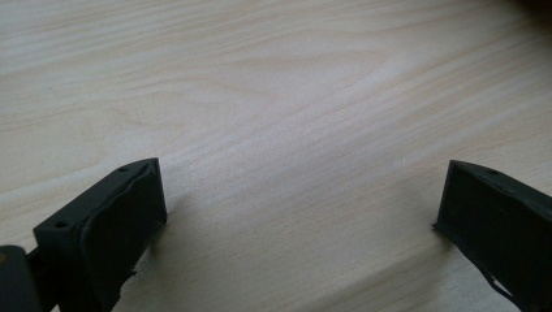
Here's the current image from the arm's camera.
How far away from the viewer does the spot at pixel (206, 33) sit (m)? It's roughly 0.136 metres from the lens.
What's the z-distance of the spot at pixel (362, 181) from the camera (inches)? Somewhere near 4.0 inches.
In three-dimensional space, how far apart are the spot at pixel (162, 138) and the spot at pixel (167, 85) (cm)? Around 2.7 centimetres.
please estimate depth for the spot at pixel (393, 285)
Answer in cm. Roughly 8.8 centimetres from the viewpoint.
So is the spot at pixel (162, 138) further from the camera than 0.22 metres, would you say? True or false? False
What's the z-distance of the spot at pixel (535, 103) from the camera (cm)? The camera is 11.6 centimetres from the spot at pixel (535, 103).
